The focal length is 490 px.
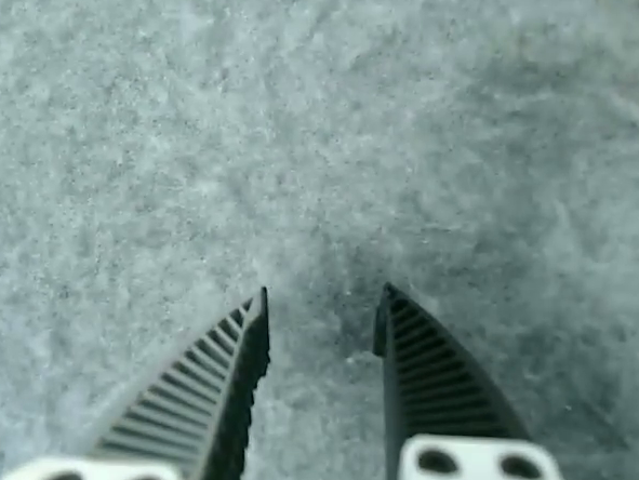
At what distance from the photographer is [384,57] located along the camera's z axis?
0.520 ft

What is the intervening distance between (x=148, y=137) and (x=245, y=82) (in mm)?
40

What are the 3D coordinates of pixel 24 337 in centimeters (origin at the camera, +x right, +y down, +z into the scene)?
(-10.2, 3.4, 16.8)

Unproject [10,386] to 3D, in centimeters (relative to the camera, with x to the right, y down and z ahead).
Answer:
(-10.5, 5.0, 16.5)

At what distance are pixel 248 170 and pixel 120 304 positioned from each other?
0.062 metres

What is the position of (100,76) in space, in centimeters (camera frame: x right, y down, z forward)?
(-8.1, -6.1, 18.2)

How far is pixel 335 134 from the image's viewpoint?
0.157 meters

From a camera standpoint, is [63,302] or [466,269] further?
[63,302]

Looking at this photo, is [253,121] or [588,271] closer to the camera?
[588,271]

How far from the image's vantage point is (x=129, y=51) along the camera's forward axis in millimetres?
181

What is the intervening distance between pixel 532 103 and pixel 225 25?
0.106 meters

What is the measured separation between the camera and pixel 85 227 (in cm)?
17.1

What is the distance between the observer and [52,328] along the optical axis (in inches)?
6.53

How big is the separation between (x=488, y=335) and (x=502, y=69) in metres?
0.079

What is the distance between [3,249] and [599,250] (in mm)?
195

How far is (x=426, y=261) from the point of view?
142mm

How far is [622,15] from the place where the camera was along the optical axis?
0.473 feet

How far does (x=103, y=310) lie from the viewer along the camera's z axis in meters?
0.163

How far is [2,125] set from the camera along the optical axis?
0.613 feet

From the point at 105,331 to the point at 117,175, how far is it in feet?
0.177

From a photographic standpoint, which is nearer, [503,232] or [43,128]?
[503,232]
